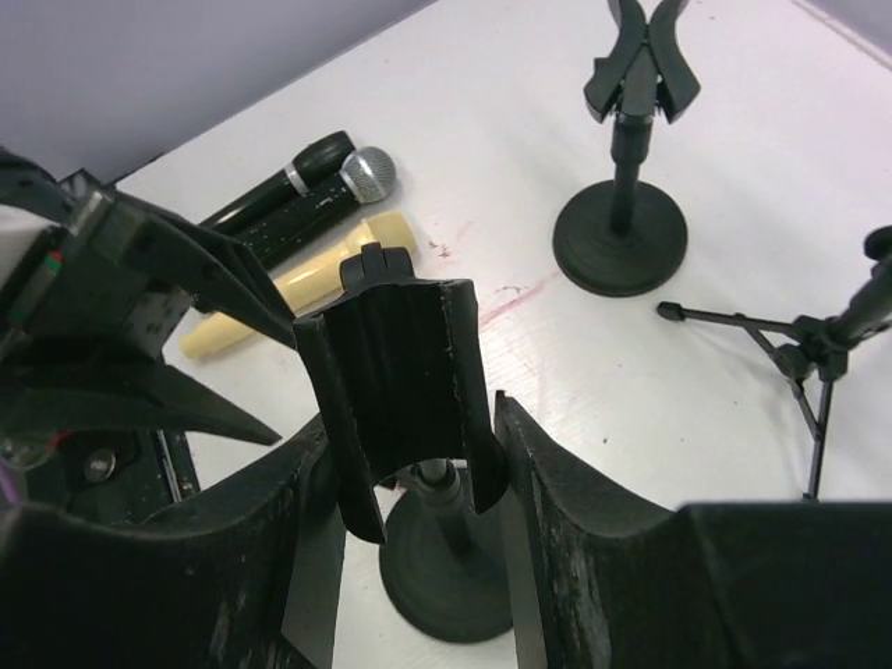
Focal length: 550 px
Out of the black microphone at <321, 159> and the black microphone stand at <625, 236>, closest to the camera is the black microphone stand.
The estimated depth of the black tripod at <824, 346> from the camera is 12.6 inches.
